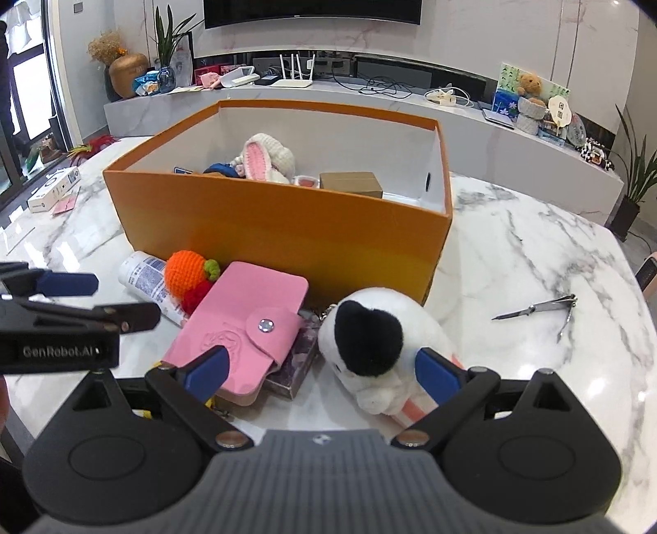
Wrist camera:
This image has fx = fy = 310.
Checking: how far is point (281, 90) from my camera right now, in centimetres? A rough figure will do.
The depth is 128 centimetres.
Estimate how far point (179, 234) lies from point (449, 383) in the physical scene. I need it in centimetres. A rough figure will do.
About 25 centimetres, straight-line.
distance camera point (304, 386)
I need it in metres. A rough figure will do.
About 0.22 metres from the camera.
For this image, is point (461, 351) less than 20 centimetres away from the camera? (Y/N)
N
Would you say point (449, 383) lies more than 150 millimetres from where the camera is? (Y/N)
N
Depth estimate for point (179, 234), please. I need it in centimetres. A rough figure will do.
Close to 25 centimetres.
